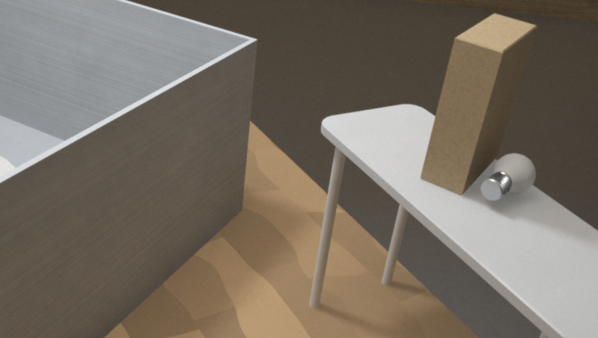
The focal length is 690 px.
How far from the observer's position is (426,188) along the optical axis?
41.7 centimetres

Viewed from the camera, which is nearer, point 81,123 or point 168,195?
point 168,195

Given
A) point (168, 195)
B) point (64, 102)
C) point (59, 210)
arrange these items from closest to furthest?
point (59, 210), point (168, 195), point (64, 102)

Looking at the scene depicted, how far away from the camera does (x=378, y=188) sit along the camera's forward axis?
6.579ft

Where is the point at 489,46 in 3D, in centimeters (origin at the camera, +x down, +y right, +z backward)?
(-6.6, 10.2, -37.0)

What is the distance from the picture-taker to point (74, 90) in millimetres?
673

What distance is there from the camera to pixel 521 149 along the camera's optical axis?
231.9 cm

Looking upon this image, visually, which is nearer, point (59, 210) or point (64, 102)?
point (59, 210)

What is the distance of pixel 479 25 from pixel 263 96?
6.768 ft

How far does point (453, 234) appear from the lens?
37.8cm

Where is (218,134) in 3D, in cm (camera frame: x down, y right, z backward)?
(-2.8, -6.4, -55.3)

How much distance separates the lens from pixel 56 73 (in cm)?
67.4

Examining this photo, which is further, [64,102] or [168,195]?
[64,102]

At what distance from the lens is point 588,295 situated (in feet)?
1.137

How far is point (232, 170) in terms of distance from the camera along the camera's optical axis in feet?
1.964

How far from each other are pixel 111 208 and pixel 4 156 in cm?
28.2

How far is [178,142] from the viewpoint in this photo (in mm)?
498

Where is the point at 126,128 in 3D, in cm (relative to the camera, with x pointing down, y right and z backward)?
(-2.6, -10.9, -43.3)

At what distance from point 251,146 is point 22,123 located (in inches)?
9.58

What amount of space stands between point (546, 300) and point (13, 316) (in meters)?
0.291

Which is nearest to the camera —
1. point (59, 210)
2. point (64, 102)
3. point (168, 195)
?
point (59, 210)

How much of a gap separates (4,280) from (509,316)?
55.38 inches

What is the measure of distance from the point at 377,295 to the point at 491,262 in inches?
8.53
